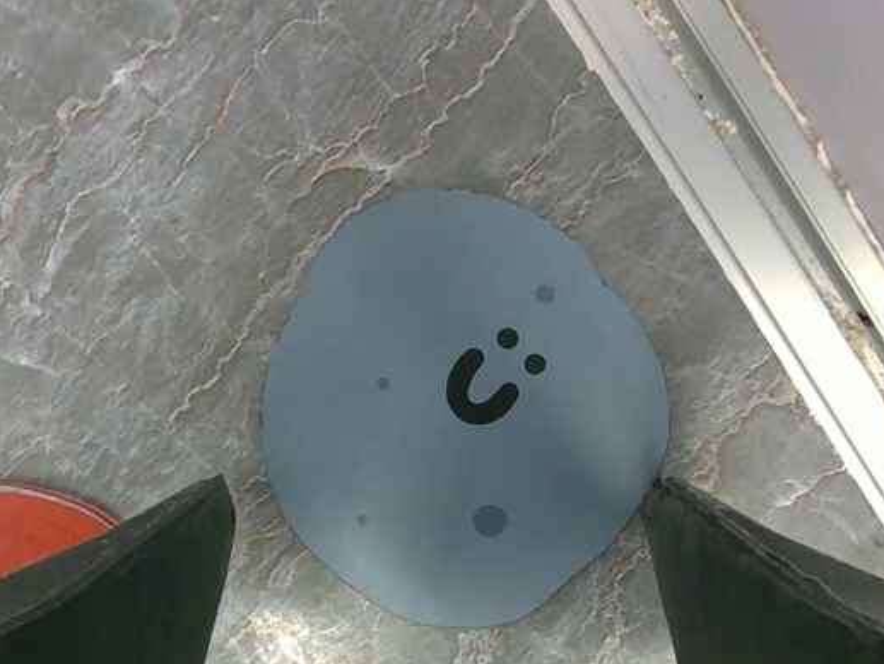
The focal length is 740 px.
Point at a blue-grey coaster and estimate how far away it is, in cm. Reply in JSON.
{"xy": [465, 403], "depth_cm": 15.3}
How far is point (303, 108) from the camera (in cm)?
14.9
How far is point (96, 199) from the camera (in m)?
0.154
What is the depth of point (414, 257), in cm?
15.0
